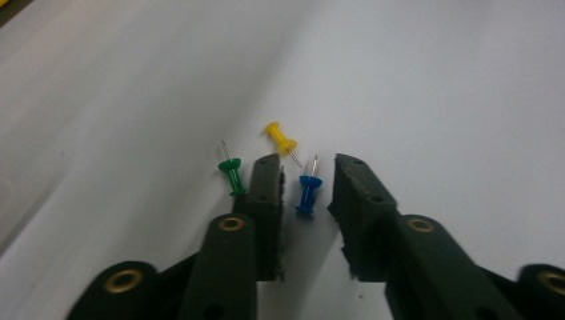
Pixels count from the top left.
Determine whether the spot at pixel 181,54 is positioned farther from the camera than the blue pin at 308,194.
Yes.
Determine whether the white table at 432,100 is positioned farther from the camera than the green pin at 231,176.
Yes.
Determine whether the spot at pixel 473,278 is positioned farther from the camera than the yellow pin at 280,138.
No.
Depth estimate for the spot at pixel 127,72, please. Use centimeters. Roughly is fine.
I'd say 13 cm.
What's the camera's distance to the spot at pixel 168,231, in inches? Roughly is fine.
Maybe 4 in.
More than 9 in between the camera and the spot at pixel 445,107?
No.
